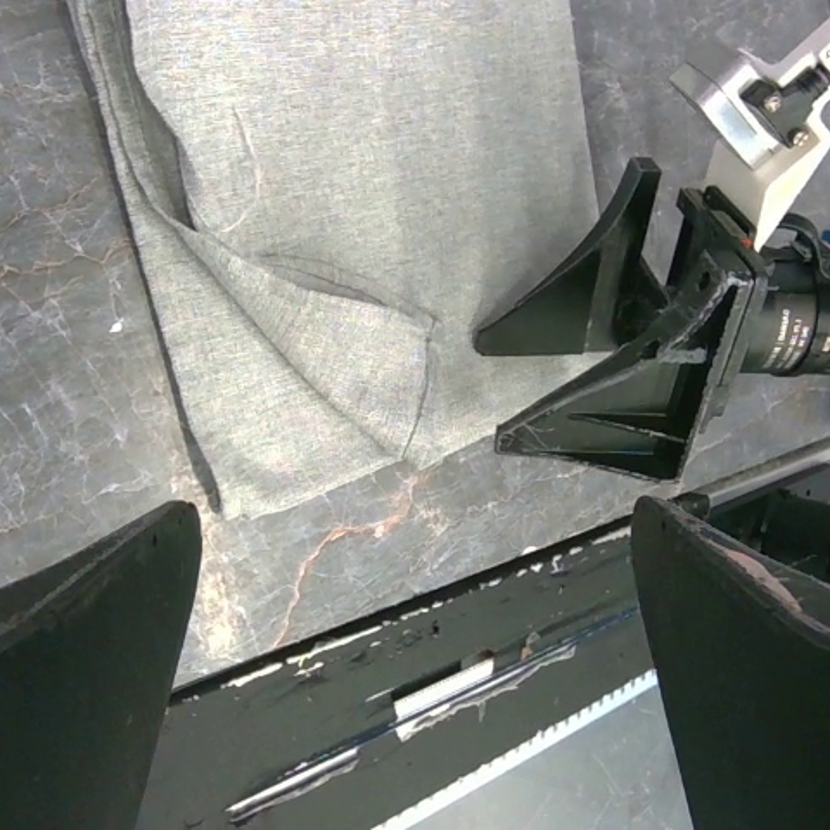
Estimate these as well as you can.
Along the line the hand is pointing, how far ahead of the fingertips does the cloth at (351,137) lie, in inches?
9.2 inches
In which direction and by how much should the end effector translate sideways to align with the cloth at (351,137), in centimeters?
left: 2.8 centimeters
